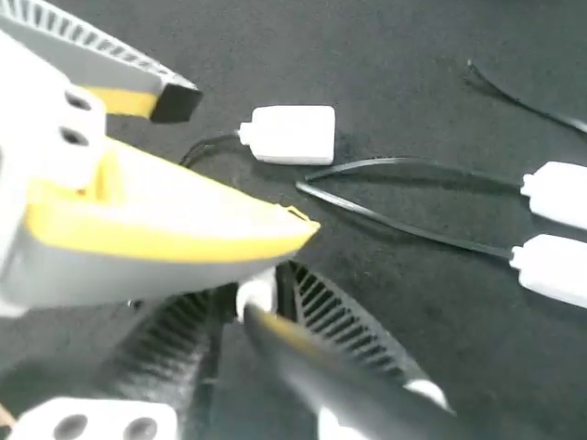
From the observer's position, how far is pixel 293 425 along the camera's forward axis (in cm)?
20.7

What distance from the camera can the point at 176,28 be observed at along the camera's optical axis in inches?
11.81

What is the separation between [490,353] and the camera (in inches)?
8.66

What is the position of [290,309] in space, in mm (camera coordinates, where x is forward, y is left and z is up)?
(117, 1, -25)

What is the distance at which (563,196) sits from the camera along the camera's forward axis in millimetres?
236

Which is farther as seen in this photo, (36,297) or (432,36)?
(432,36)

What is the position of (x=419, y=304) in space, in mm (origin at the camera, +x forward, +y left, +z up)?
(229, -68, -45)

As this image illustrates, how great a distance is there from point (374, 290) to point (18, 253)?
193 mm

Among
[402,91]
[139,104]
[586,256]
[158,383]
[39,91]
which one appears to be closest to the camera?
[39,91]

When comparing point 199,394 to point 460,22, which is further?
point 460,22

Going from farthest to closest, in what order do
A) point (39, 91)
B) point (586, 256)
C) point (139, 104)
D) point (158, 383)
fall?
point (586, 256), point (139, 104), point (158, 383), point (39, 91)

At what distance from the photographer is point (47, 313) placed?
0.225m

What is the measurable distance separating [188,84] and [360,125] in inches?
6.22

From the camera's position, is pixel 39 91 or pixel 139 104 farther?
pixel 139 104

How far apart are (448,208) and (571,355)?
0.097 metres

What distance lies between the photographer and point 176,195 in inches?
3.08

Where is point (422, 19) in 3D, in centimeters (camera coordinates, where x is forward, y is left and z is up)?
(30.4, -9.3, 14.5)

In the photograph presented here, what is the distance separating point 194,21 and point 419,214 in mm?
209

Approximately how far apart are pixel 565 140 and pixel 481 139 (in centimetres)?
5.3

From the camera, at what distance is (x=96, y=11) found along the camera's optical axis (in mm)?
306

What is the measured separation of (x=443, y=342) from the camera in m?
0.222

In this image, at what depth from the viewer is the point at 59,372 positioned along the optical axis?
21.4 centimetres

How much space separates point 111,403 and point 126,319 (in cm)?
16.0
